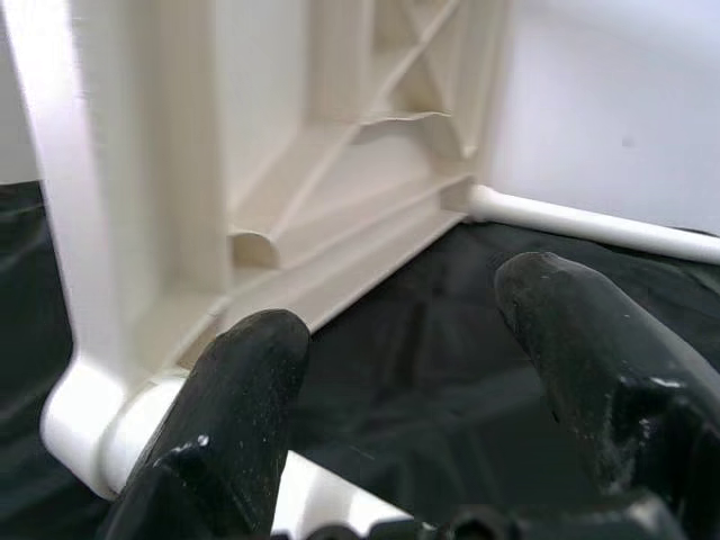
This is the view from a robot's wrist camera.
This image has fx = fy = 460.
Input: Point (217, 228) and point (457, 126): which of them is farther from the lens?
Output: Point (457, 126), I'd say.
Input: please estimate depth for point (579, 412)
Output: Roughly 67mm.
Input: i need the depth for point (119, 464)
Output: 152mm, roughly.
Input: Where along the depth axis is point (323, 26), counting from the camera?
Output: Approximately 227mm.
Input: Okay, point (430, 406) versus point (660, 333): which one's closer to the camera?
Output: It looks like point (660, 333) is nearer.
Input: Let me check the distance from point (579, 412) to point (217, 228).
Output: They're about 155mm apart.
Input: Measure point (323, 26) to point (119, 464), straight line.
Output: Just about 210mm.
